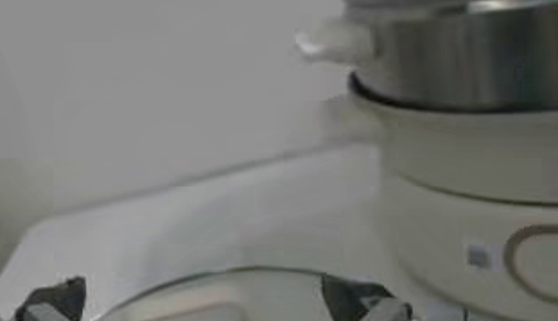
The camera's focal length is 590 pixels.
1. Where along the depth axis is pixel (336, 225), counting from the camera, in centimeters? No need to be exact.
58
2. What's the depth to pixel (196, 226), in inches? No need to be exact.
25
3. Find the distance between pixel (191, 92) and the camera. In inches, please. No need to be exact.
29
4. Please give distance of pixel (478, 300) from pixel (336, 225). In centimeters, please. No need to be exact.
19
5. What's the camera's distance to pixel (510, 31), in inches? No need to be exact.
13
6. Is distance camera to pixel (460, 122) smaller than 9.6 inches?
No.
